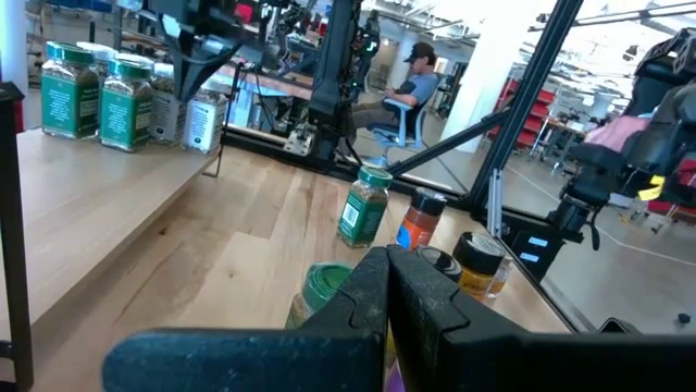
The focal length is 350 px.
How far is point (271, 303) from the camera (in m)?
0.343
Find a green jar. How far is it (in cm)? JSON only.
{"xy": [126, 94], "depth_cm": 41.7}
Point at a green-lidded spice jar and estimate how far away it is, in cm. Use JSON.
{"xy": [69, 75], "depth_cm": 39.6}
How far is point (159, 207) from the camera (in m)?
0.357
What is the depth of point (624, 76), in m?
4.028
